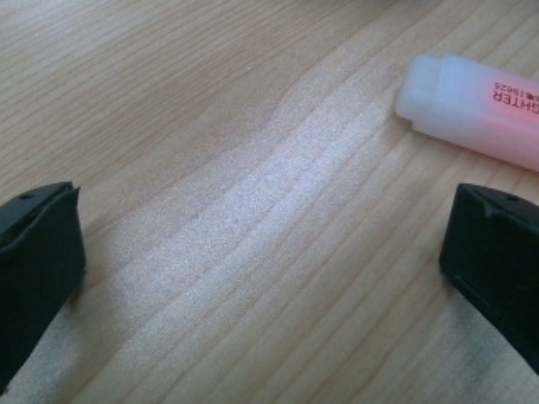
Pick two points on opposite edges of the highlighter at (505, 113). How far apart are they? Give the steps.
True size ≈ 2.4 cm
Edges: (492, 155), (518, 75)
Size in pixels = √((518 − 492)² + (155 − 75)²) = 84 px
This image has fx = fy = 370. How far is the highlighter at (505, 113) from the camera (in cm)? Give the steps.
Distance from the camera = focal length × true size / size in pixels = 370 × 2.4 / 84 = 10.6 cm
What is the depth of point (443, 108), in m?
0.10
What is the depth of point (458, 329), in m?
0.09
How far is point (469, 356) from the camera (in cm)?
8.8
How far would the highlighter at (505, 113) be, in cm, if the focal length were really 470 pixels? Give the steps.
Distance from the camera = focal length × true size / size in pixels = 470 × 2.4 / 84 = 13.4 cm
